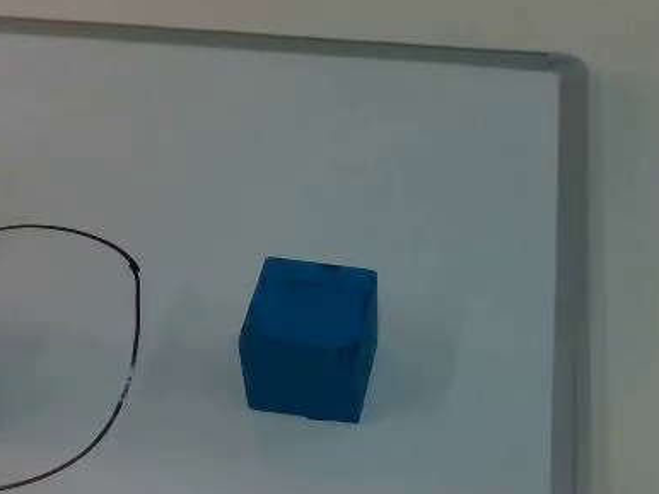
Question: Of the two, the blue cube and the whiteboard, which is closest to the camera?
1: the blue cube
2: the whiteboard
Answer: 1

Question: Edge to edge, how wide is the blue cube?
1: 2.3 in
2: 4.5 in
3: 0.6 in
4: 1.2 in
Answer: 1

